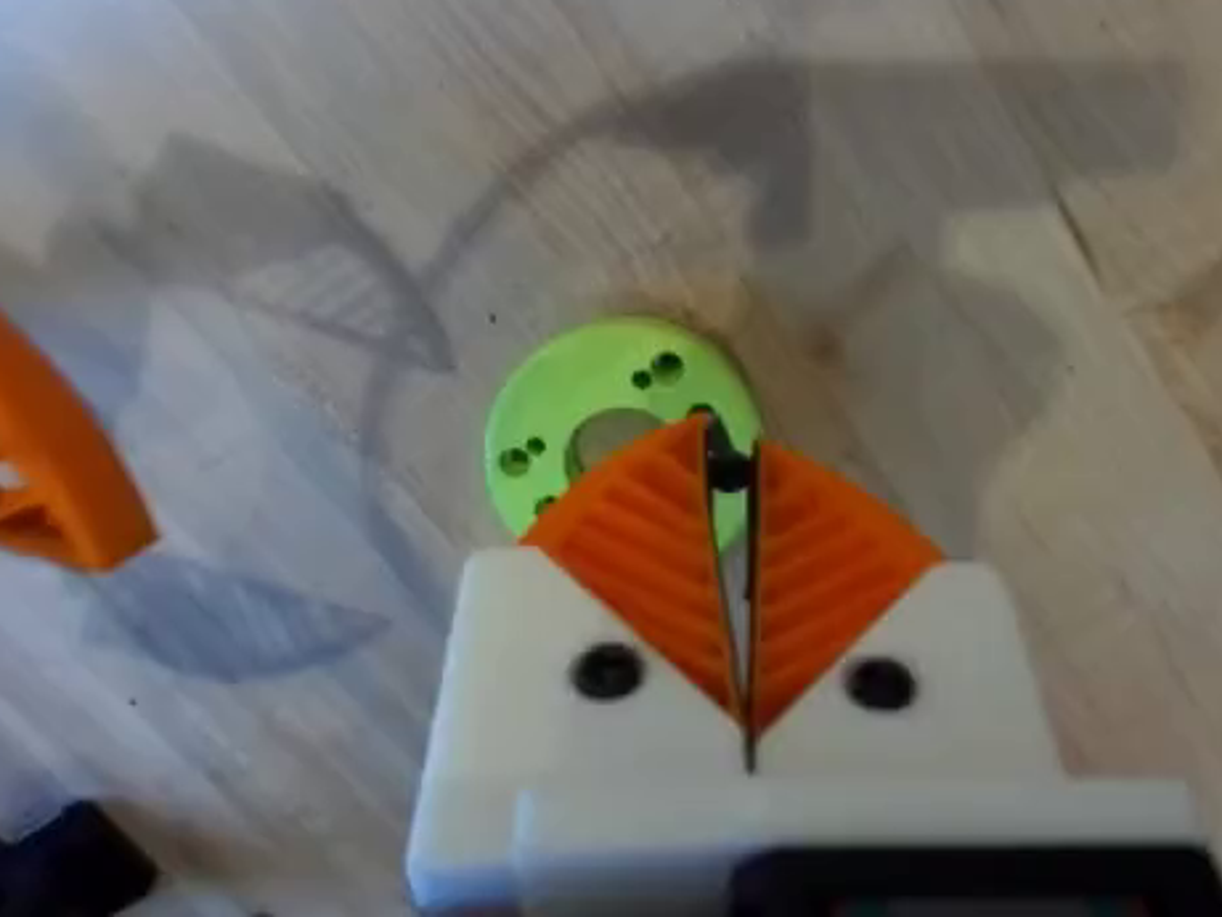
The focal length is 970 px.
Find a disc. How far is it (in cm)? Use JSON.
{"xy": [626, 372], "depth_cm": 29.4}
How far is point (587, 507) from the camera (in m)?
0.171
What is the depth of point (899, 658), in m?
0.147
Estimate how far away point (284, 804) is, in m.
0.365
